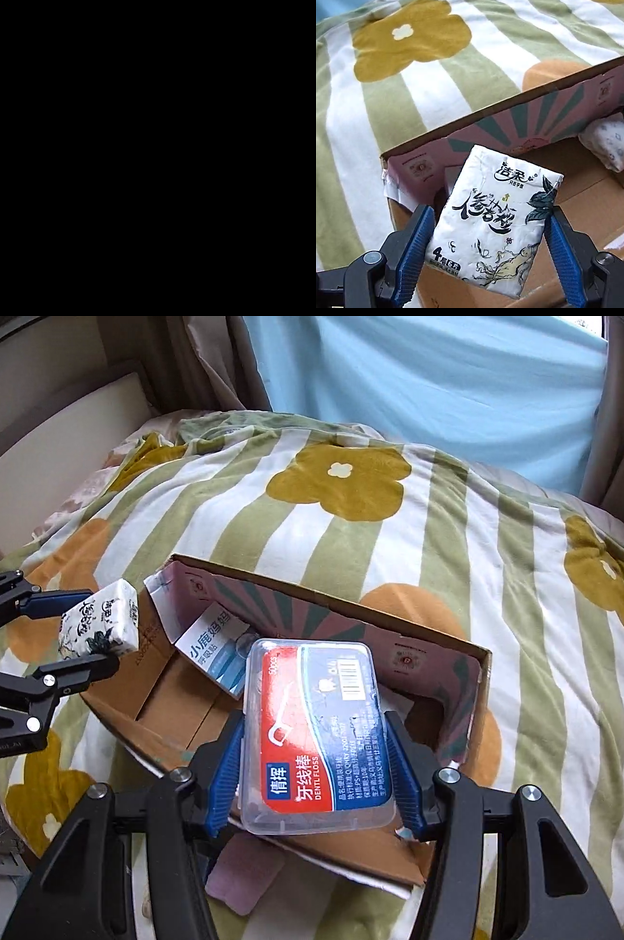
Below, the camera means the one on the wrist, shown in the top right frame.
Ignore everything else; how wide is the white tissue pack located at (494, 220)? (in cm)
Answer:
4.5 cm
Which has the larger depth value, the green-striped flowered blanket located at (327, 126) or the white tissue pack located at (494, 220)?
Answer:
the green-striped flowered blanket
What's the camera's distance to the small white patterned pack located at (615, 143)? (in cm)
Answer:
25.4 cm
Depth of the open cardboard box located at (575, 102) from the viewer? (in cm)
Answer:
25.9 cm
